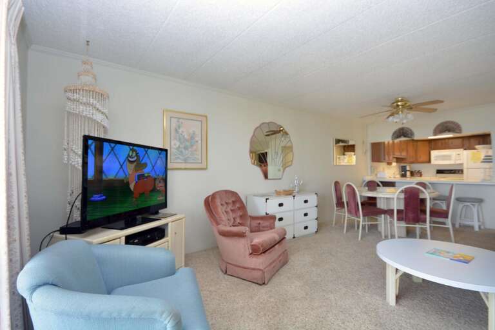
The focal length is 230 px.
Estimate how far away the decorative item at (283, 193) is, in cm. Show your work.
Endpoints: (275, 193), (294, 192)
Real size ≈ 34.9 cm
Size in pixels = √((294 - 275)² + (193 - 192)²) = 19 px
Distance = focal length × real size / size in pixels = 230 × 34.9 / 19 = 422.5 cm
